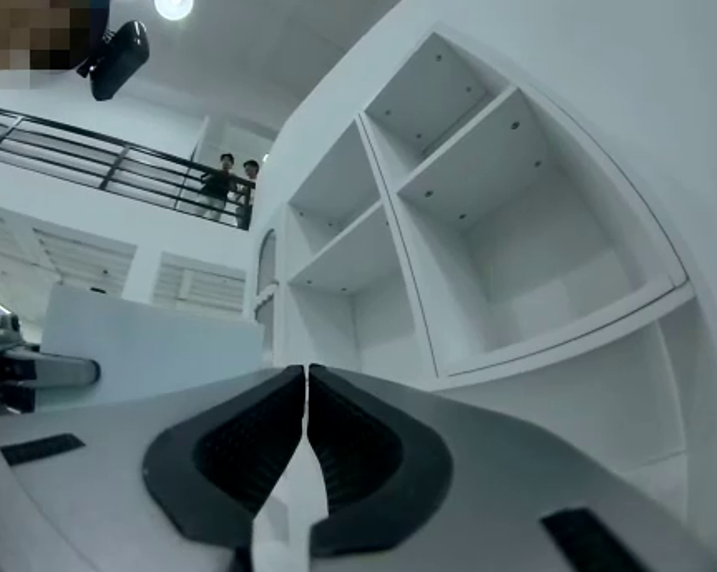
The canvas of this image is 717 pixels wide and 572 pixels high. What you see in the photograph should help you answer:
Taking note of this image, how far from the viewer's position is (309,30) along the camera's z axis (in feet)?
7.443

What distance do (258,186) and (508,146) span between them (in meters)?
2.431

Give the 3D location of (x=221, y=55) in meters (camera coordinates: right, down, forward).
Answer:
(-1.775, -3.140, 2.191)

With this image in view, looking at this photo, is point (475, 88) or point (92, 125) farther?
point (92, 125)

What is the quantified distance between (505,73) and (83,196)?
2.681 metres

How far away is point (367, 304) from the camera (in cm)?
78.7

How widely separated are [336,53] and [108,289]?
4.431 meters

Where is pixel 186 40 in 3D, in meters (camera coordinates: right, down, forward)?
(-2.175, -3.231, 1.828)

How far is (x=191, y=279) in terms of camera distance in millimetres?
2145

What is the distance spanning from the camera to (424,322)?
1.167 ft

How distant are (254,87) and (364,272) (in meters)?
3.850

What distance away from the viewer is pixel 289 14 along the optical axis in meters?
1.994

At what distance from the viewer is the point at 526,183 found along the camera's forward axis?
454 millimetres

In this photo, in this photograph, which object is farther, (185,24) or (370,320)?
(185,24)

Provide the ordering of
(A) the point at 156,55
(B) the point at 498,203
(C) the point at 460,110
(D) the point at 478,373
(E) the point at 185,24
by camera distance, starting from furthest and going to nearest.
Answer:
(A) the point at 156,55, (E) the point at 185,24, (C) the point at 460,110, (B) the point at 498,203, (D) the point at 478,373

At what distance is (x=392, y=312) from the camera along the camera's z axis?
0.711 m

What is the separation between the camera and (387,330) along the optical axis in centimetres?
71.3

